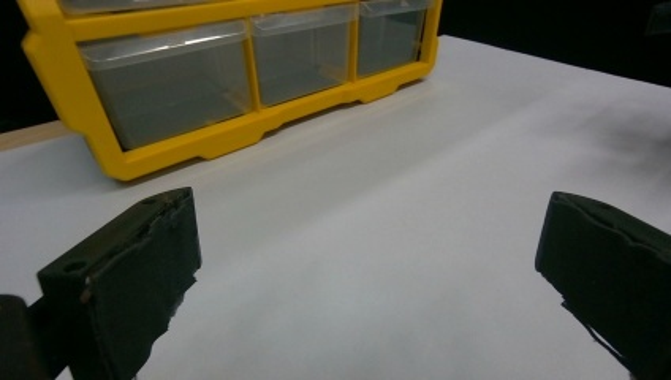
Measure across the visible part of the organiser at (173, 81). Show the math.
Physical size ≈ 33.5 cm
Edge pixels: (45, 90), (396, 90)
Size in pixels = 396 - 45 = 351 px
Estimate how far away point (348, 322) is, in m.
0.184
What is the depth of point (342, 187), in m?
0.277
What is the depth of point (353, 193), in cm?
27.1
